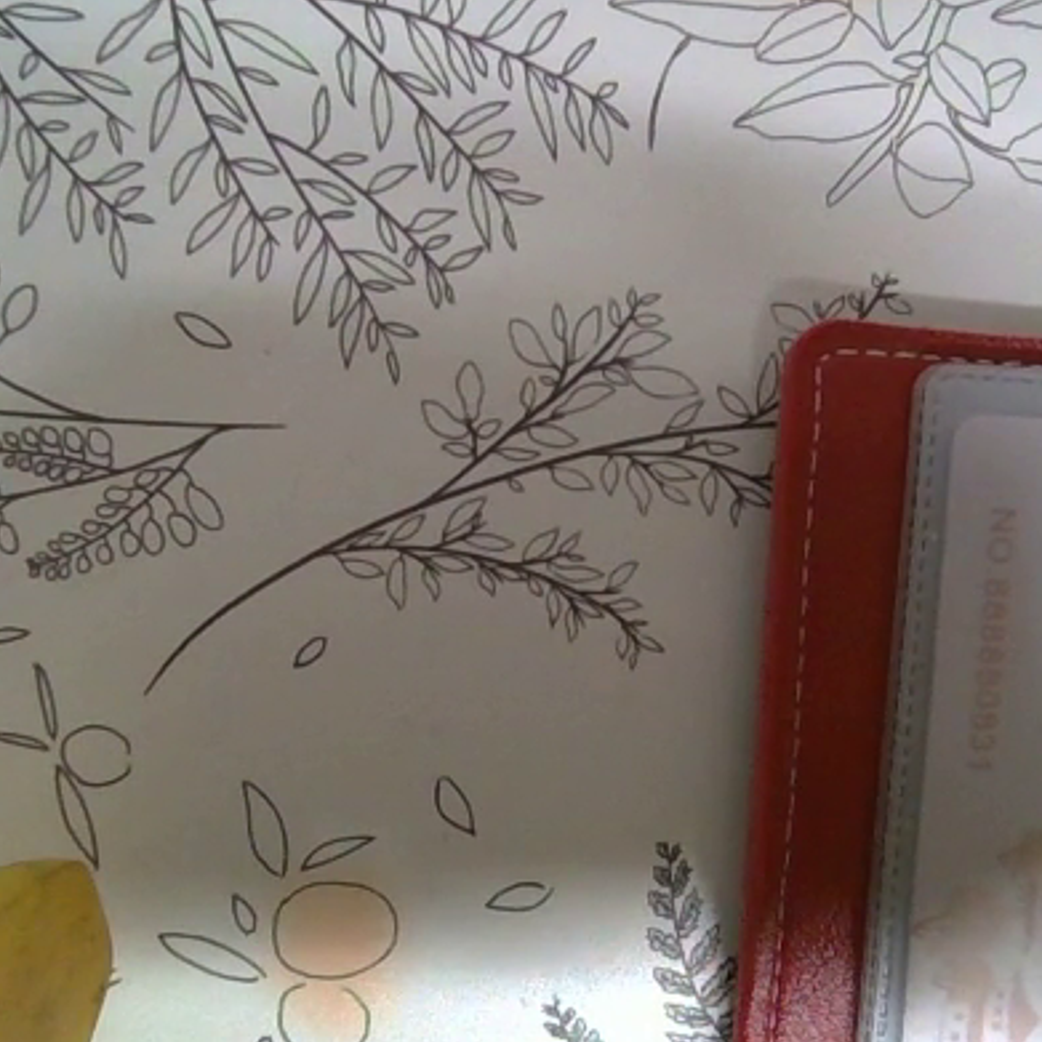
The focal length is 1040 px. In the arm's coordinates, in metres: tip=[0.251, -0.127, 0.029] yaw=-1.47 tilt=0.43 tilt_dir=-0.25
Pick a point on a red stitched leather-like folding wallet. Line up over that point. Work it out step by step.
Red stitched leather-like folding wallet: at (824, 734)
Spot straight below the gripper: (590, 834)
Gap right in the image ≈ 0.023 m
Gap up in the image ≈ 0.012 m
Image right, in the arm's axes = (cos(yaw), sin(yaw)) = (cos(-1.47), sin(-1.47)) = (0.101, -0.995)
Image up, in the arm's axes = (-sin(yaw), cos(yaw)) = (0.995, 0.101)
Move = gap right * image right + gap up * image up = 0.023 * (0.101, -0.995) + 0.012 * (0.995, 0.101) = (0.014, -0.022) m
New position = tip + move = (0.251, -0.127) + (0.014, -0.022) = (0.265, -0.149) m
Distance to move = sqrt(0.014^2 + (-0.022)^2) = 0.026 m
Lined up before moving (within 0.02 m)? 0.026 >= 0.02, so no
